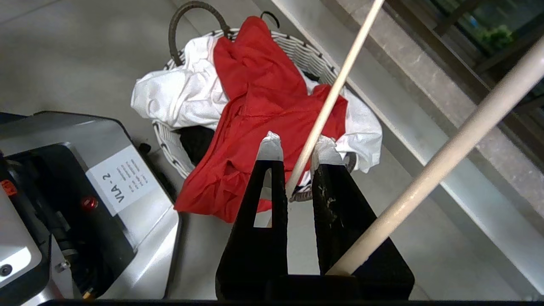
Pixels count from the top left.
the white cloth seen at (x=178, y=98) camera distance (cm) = 48.2
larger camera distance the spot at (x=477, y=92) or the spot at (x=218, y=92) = spot at (x=477, y=92)
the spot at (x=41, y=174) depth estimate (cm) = 52.0
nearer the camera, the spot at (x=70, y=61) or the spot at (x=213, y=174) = spot at (x=213, y=174)
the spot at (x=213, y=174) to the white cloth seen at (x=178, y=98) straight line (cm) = 15.3
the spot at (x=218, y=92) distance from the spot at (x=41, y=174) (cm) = 37.1
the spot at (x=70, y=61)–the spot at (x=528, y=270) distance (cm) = 144.3
